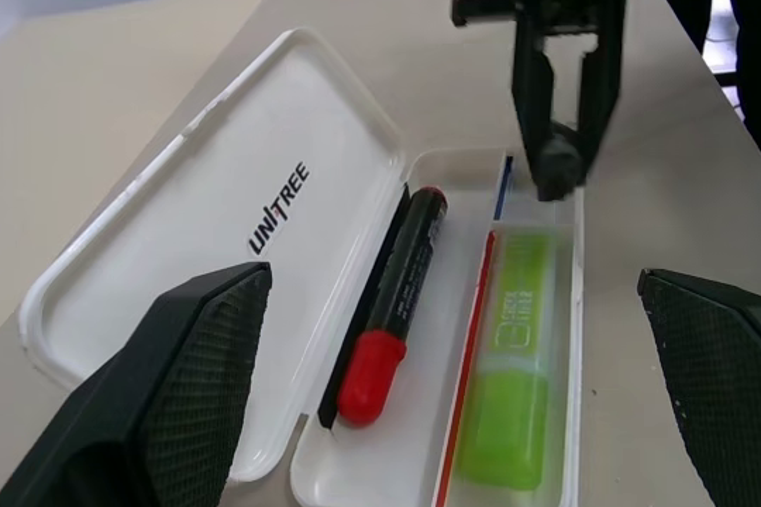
On the horizontal interval spanning the centers of the lime-green marker at pixel (505, 416) and the red marker at pixel (379, 352), which end, left or right, is the lime-green marker at pixel (505, 416) at?
Right.
Quick one: tapping the lime-green marker at pixel (505, 416) to move it nearer the red marker at pixel (379, 352). right or left side, as seen in the image?
Right.
